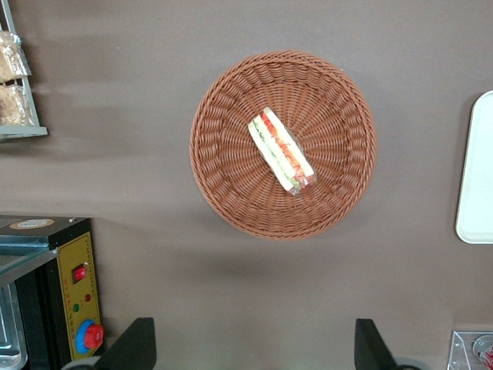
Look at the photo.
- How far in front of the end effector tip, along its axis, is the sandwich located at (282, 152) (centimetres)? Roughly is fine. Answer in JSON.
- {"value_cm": 35}
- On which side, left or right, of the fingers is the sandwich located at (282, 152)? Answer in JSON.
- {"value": "right"}
